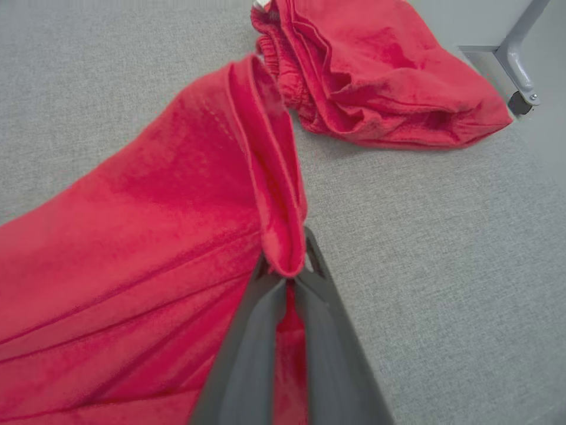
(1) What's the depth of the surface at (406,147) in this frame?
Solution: 20.8 cm
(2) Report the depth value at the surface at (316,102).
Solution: 17.8 cm
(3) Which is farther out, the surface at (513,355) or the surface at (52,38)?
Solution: the surface at (52,38)
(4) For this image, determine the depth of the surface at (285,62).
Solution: 18.7 cm
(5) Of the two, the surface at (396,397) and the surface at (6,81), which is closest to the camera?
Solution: the surface at (396,397)
